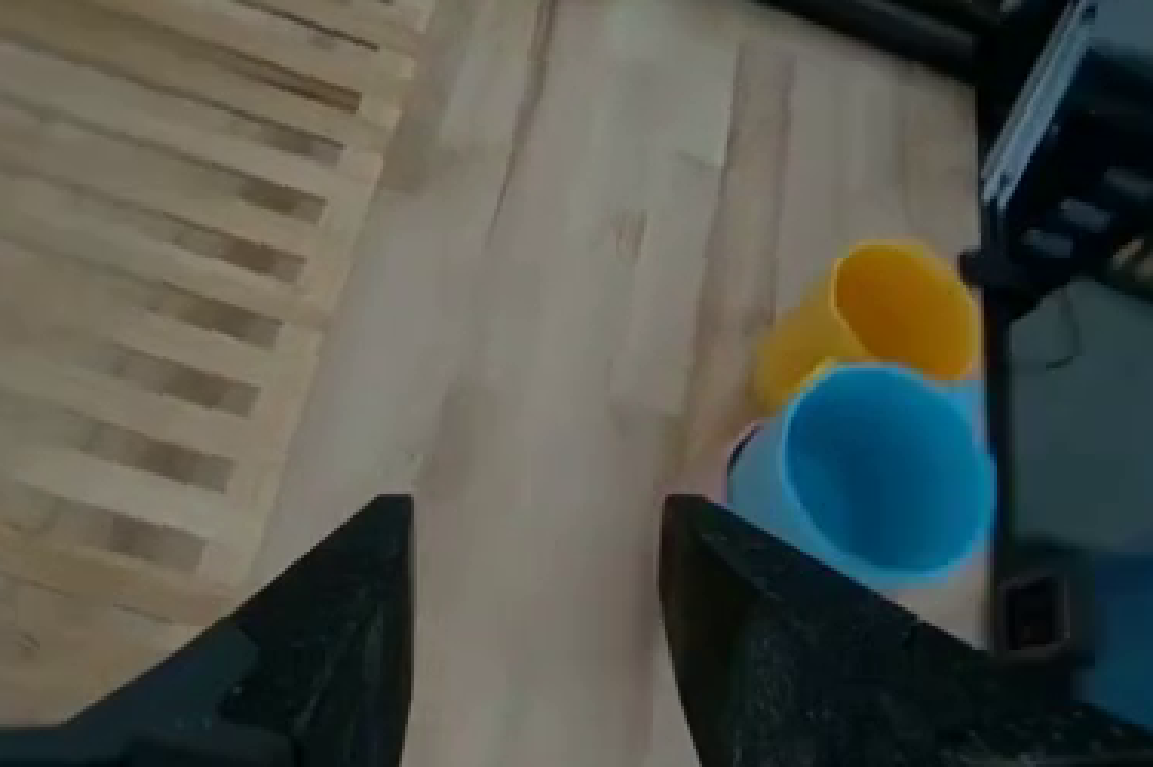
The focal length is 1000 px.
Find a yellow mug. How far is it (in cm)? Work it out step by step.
Position in the image: (890, 311)
Edge pixels: (765, 338), (973, 303)
Apparent size = sqrt((973 - 765)^2 + (338 - 303)^2) = 211 px
Real size ≈ 11.1 cm
Depth = focal length * real size / apparent size = 1000 * 11.1 / 211 = 52.6 cm
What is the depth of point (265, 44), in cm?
39.6
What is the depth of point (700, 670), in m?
0.09
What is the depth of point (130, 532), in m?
0.30
